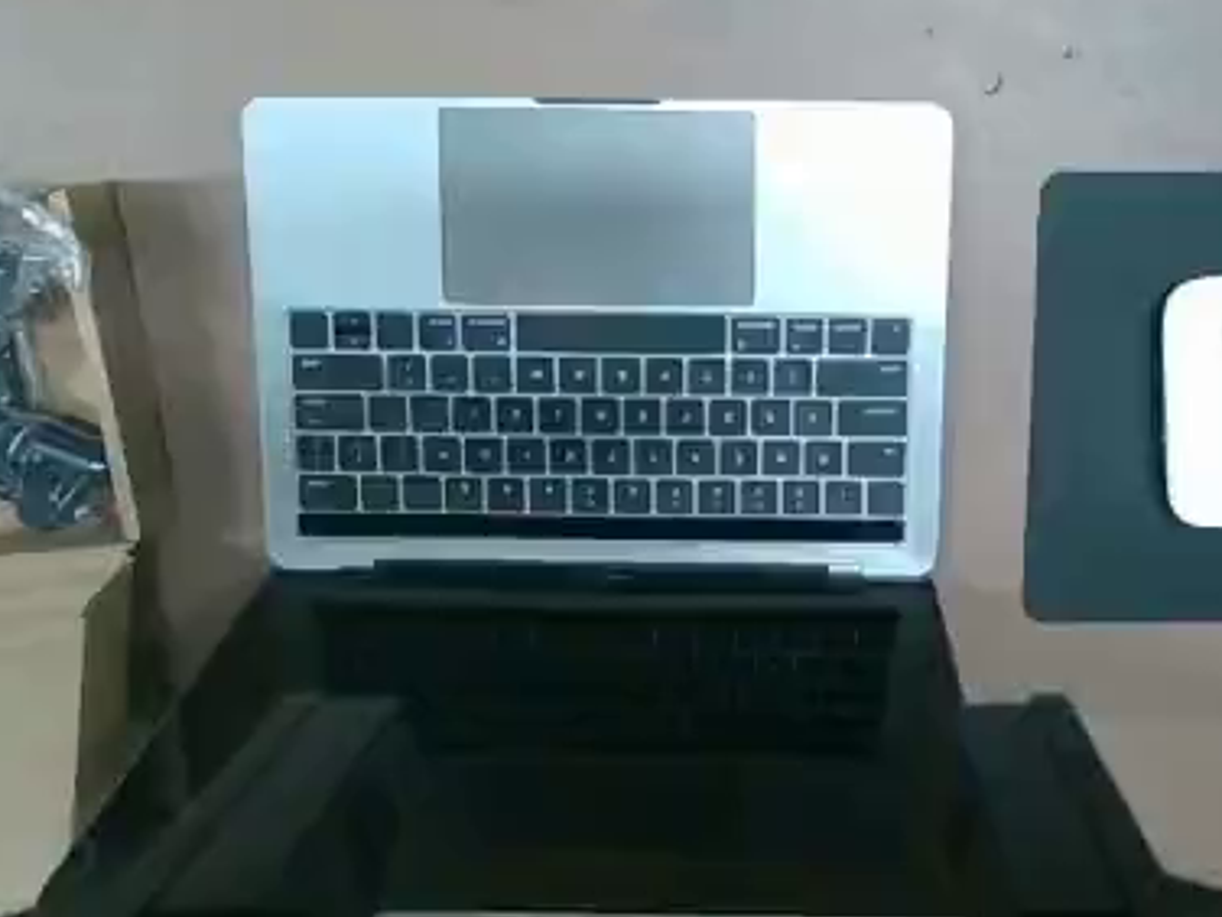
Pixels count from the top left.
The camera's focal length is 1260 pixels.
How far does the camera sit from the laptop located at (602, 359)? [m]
0.559 meters

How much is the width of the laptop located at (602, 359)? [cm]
30.6 centimeters

